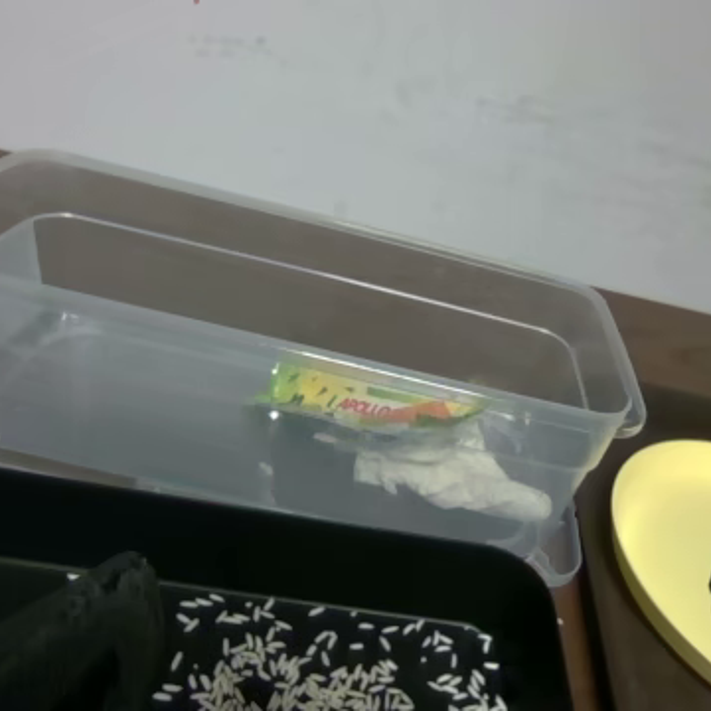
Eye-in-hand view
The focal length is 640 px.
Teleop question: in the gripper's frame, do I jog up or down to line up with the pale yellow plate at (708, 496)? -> down
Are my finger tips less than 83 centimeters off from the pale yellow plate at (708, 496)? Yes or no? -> yes
